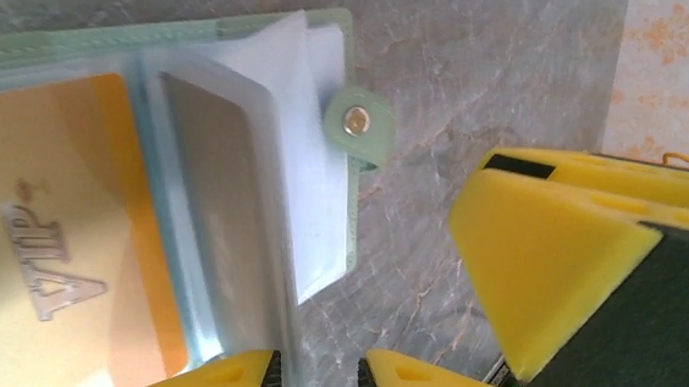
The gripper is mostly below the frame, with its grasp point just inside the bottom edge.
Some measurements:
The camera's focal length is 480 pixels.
1. Is the soft sage-green bifold card holder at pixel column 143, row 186 on the gripper's line, within 20 millimeters?
no
2. How far ahead of the fingertips is the soft sage-green bifold card holder, measured along the gripper's pointing direction? Measure in millimeters.
~37 millimeters
